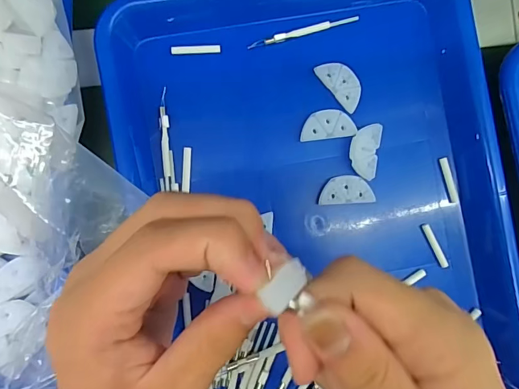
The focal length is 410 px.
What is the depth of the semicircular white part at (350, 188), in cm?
28.4
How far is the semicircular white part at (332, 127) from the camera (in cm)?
28.4
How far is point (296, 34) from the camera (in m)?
0.282
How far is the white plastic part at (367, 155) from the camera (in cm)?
28.3
